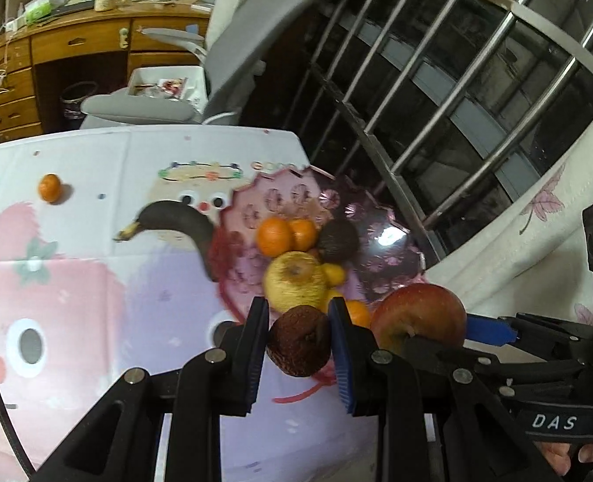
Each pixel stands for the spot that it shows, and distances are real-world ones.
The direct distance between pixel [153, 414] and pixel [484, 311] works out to 11 in.
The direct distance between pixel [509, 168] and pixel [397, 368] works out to 14 in.
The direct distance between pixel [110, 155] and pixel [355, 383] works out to 18 in.
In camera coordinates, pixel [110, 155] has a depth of 13 in.
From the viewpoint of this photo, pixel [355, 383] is 3 in away.
